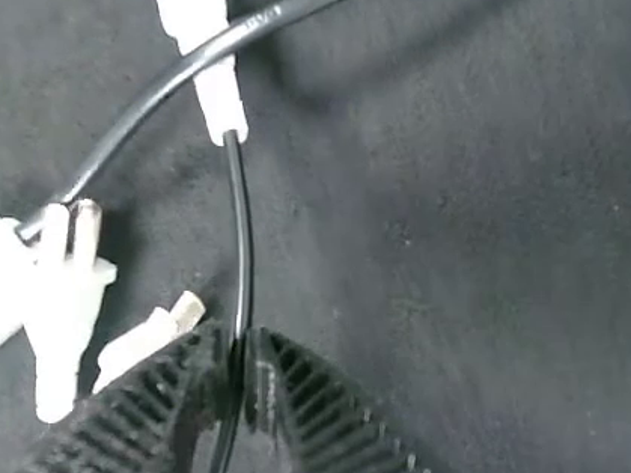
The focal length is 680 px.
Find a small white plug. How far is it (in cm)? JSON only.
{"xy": [149, 336], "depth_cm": 15.2}
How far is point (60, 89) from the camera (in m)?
0.16
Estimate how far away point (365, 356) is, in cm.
16.3
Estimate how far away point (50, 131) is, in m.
0.17
